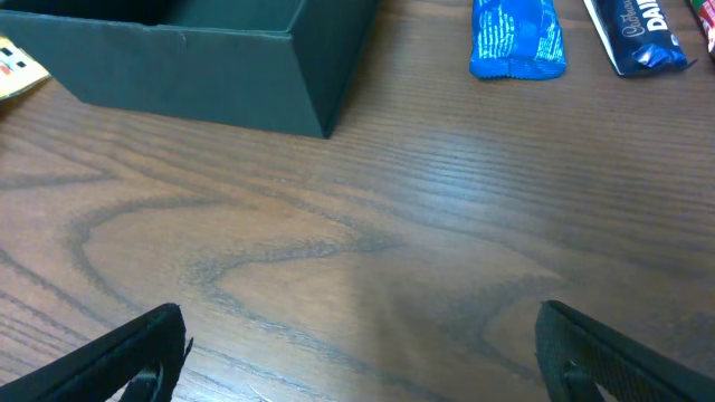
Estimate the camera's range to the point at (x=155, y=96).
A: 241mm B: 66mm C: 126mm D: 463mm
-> A
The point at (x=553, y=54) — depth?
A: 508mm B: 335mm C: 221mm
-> C
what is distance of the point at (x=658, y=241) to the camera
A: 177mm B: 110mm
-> A
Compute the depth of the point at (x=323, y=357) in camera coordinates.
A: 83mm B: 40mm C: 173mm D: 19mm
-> C
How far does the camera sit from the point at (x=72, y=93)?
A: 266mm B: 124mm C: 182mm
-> A
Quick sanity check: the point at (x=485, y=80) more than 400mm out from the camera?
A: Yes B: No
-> B
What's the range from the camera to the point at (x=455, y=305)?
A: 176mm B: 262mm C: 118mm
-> A
